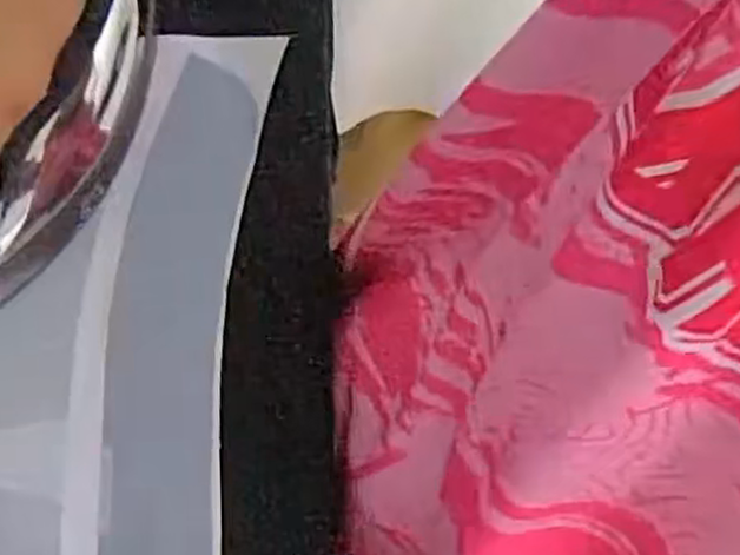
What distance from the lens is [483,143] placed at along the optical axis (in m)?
0.304

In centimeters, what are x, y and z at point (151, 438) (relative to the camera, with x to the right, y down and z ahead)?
(-9.5, 7.0, 37.1)

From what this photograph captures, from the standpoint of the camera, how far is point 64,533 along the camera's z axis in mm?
358

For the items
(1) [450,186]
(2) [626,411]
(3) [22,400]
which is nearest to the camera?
(2) [626,411]

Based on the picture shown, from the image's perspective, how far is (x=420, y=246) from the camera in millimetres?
377

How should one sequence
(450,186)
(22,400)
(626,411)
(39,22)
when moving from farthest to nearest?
(22,400) > (450,186) > (39,22) > (626,411)

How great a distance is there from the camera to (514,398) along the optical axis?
262 millimetres

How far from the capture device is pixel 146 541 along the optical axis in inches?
14.03

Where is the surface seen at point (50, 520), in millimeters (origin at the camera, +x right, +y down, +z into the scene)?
(-136, 104, 358)

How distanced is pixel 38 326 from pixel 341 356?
14.2 centimetres

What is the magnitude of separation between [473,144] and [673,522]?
0.439ft

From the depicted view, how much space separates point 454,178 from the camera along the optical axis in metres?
0.333

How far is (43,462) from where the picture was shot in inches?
14.41

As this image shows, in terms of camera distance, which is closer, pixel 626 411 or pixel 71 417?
pixel 626 411

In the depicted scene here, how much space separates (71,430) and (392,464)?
142mm

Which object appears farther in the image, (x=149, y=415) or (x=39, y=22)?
(x=149, y=415)

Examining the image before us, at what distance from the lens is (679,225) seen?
0.668 feet

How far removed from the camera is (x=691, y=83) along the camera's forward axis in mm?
187

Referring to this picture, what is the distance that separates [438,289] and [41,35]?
0.177 metres

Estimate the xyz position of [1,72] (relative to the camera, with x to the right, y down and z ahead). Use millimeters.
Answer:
(-126, -70, 291)

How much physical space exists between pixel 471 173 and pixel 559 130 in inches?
2.05

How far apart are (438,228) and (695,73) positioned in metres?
0.184
